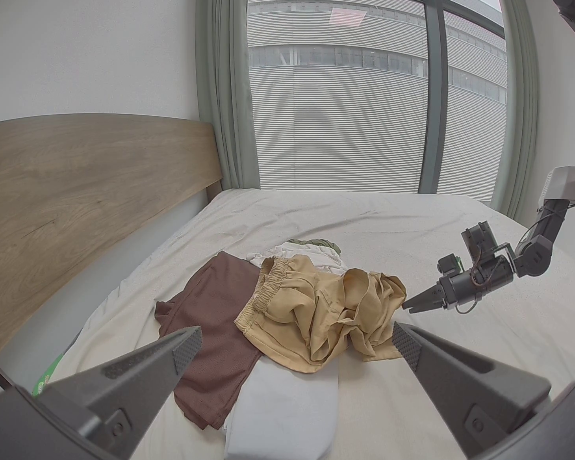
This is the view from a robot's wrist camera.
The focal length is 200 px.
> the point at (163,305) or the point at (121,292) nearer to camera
the point at (163,305)
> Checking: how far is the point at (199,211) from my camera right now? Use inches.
48.3 inches
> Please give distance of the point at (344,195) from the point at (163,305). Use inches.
44.9 inches
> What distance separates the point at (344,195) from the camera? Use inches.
49.6 inches
